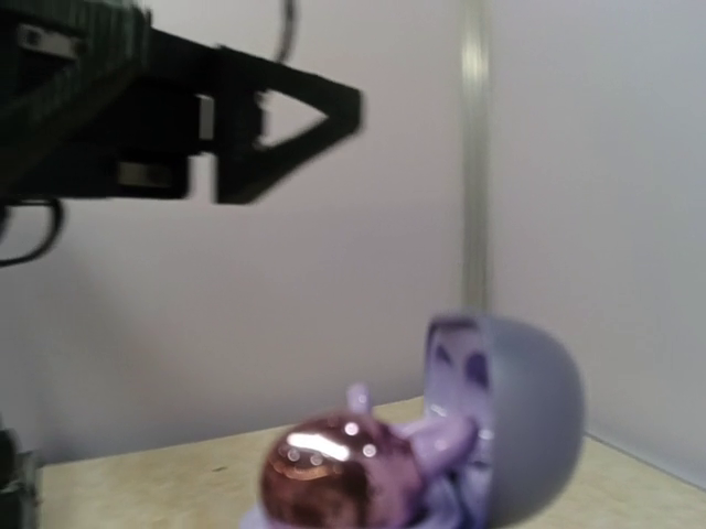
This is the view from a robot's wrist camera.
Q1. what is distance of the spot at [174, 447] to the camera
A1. Approx. 73.0 cm.

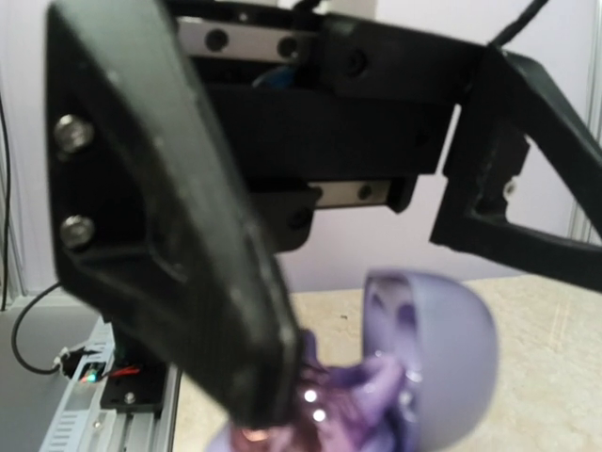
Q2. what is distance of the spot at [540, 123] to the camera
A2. Approx. 12.0 cm.

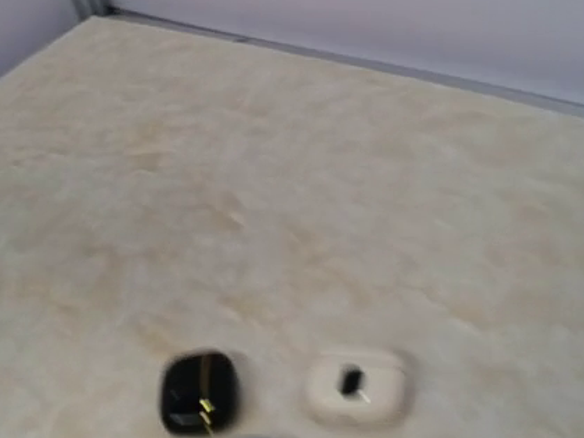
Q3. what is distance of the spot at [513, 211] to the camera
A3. Approx. 47.7 cm.

